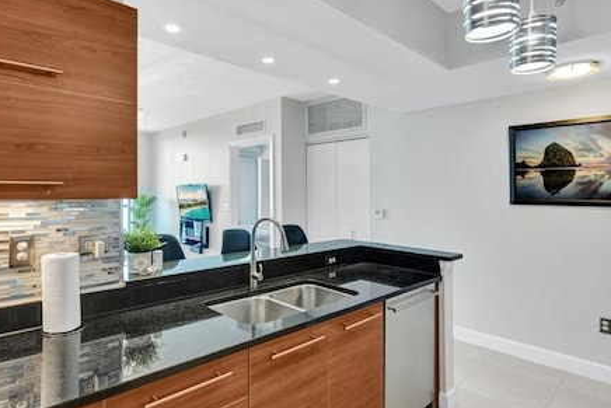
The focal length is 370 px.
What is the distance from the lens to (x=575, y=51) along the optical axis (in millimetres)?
2503

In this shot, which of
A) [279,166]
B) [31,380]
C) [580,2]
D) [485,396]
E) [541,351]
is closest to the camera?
[31,380]

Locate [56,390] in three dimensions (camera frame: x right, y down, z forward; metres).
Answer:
(-0.72, 0.54, 1.02)

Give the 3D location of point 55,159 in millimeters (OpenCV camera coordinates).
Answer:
(-913, -163, 1268)

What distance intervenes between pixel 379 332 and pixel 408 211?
7.94 feet

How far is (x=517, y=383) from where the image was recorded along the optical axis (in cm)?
311

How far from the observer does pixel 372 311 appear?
206cm

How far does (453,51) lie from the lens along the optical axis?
9.26 ft

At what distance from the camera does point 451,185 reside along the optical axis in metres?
3.98

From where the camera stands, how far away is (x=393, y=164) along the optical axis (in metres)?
4.43

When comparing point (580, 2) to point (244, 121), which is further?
point (244, 121)

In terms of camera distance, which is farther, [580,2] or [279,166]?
[279,166]

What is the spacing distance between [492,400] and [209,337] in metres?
2.37

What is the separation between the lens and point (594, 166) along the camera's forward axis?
10.4 ft

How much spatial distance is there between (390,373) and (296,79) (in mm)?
2238

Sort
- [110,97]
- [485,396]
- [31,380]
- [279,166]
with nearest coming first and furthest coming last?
[31,380] → [110,97] → [485,396] → [279,166]

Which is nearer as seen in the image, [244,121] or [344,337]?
[344,337]

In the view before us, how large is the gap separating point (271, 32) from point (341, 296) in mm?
1583

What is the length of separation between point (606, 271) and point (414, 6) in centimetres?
260

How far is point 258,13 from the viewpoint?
185cm

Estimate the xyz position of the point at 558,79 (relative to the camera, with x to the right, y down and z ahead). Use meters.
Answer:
(1.83, -0.92, 2.85)

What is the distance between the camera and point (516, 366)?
3.42m

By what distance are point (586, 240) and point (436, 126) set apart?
1650 millimetres
